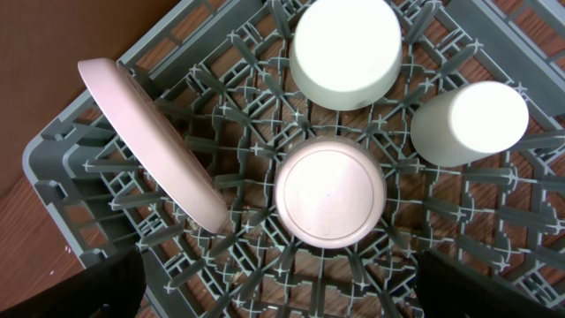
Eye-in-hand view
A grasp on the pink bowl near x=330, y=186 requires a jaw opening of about 10.0cm.
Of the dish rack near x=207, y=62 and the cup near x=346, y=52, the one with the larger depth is the dish rack.
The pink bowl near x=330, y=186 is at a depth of 26.2cm.
